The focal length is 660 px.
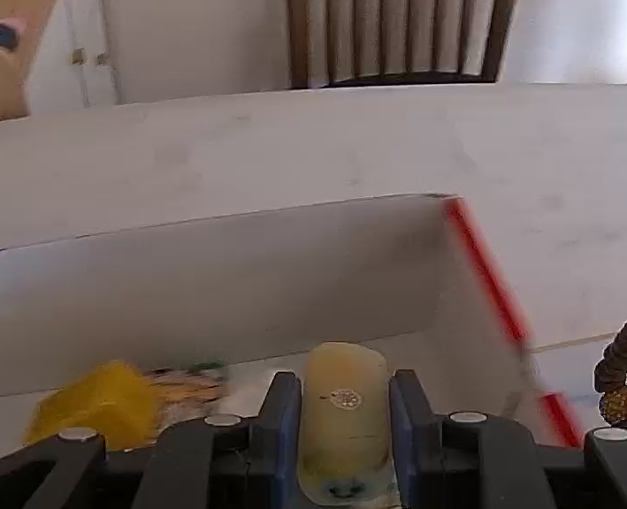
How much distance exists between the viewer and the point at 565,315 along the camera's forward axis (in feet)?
1.356

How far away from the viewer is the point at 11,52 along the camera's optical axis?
605mm

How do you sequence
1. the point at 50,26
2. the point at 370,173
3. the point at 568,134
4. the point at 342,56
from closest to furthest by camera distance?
the point at 370,173 → the point at 568,134 → the point at 50,26 → the point at 342,56

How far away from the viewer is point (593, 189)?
1.659 feet

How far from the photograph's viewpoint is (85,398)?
299mm

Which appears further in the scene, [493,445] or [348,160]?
[348,160]

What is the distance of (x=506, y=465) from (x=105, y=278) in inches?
10.49

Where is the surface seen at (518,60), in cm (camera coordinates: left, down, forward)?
(-45.0, -42.6, 136.8)

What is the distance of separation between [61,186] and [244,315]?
235 mm

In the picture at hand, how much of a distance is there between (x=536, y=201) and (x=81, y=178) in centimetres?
36.0

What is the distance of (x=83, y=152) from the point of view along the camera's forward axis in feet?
1.749

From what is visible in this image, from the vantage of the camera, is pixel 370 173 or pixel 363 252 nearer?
pixel 363 252

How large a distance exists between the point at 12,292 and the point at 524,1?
125.5 centimetres

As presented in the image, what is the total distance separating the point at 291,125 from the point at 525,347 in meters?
0.345

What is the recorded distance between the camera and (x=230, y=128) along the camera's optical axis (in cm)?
55.4

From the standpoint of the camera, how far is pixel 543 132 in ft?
1.828

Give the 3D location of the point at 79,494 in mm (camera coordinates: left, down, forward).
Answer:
(31, 32, 81)

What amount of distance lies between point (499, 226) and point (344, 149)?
0.142 m

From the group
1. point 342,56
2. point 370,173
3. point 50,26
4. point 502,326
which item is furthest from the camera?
point 342,56

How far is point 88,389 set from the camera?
303mm

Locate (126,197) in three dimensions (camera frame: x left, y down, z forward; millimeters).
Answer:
(143, -43, 493)

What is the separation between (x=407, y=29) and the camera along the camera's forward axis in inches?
47.32

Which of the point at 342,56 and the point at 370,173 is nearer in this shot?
the point at 370,173
